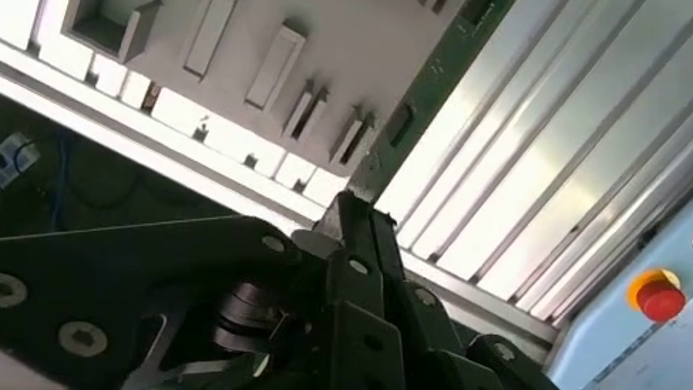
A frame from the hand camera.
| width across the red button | 3.0 centimeters |
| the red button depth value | 39.4 centimeters |
